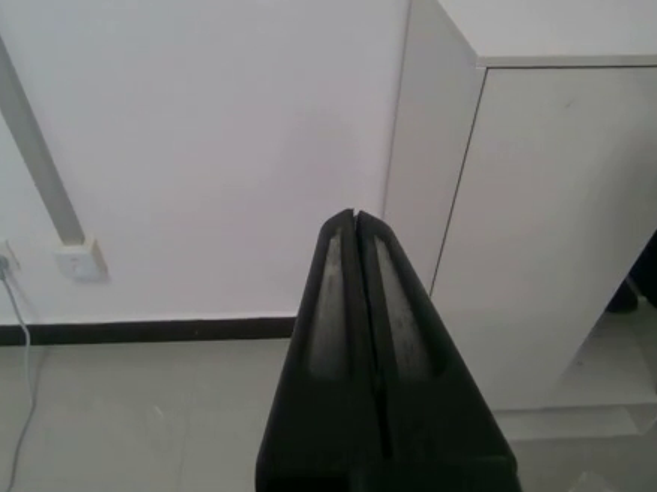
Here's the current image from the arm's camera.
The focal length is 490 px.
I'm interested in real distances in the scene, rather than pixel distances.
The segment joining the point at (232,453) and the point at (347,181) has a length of 59.6cm.
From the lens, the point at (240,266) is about 102.0cm away.
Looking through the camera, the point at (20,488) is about 90.1cm away.
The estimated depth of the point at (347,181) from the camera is 88.3cm.
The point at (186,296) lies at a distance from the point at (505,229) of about 73.3cm.
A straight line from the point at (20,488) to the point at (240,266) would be 58.4cm long.
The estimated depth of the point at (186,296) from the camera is 107.4cm.
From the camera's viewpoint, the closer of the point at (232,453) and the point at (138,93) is the point at (138,93).
